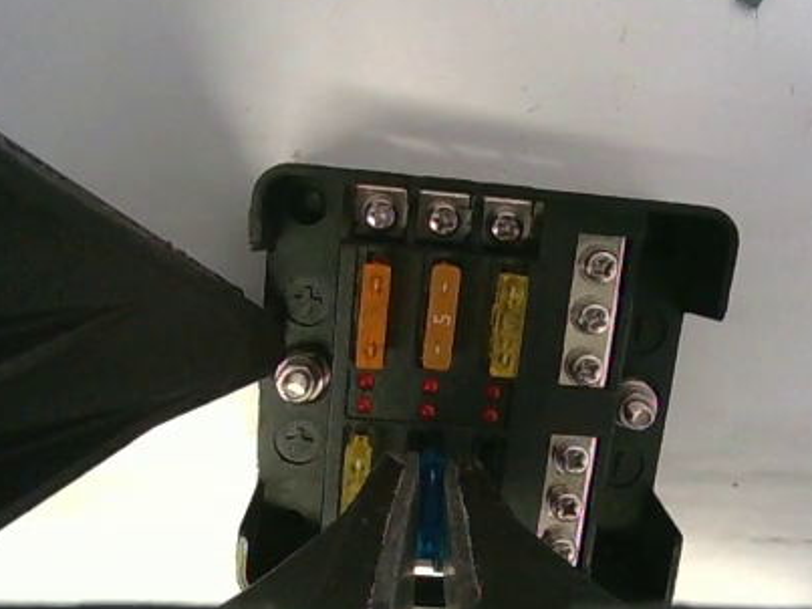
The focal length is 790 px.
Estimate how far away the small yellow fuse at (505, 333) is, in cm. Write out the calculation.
True span: about 1.9 cm
Edges: (500, 375), (514, 275)
Apparent span = sqrt((514 - 500)^2 + (375 - 275)^2) = 101 px
Distance from the camera = focal length * true span / apparent span = 790 * 1.9 / 101 = 14.9 cm
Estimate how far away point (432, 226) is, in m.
0.155
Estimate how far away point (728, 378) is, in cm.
19.1
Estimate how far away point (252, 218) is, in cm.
14.5
